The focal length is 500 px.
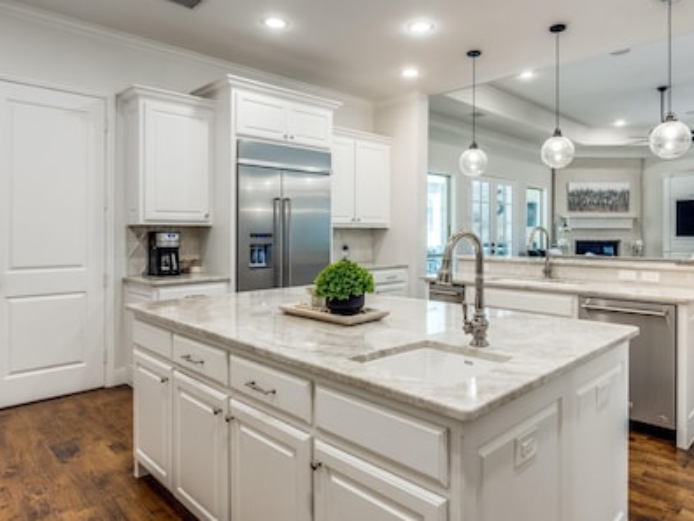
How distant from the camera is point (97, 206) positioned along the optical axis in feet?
13.4

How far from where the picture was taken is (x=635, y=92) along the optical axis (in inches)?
246

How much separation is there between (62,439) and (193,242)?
1.87 metres

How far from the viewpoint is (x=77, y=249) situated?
3997 mm

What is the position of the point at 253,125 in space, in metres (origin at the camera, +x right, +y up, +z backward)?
(-0.79, 1.17, -4.29)

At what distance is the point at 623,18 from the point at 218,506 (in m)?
3.99

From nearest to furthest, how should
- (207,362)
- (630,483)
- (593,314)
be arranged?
(207,362), (630,483), (593,314)

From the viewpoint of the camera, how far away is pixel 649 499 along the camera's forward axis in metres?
2.35

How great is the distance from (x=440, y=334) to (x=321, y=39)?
3.06 metres

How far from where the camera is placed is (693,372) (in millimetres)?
2912

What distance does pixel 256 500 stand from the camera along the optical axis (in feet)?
5.99

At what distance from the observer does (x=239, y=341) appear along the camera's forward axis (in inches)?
72.3

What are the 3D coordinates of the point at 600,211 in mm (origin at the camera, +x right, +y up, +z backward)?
(5015, 979, -9501)

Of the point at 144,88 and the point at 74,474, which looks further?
the point at 144,88

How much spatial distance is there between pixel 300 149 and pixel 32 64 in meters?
2.11

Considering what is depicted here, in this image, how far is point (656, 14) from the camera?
3.38 metres

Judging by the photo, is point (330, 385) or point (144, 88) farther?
point (144, 88)

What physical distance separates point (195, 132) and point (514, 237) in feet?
20.1

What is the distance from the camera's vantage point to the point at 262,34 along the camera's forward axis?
13.1ft

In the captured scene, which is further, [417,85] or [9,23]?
[417,85]

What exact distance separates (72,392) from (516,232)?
7042 millimetres

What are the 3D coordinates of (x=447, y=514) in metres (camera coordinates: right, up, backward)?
(0.24, -0.60, -1.21)

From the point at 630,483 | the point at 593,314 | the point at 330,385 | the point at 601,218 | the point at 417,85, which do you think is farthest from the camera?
the point at 601,218
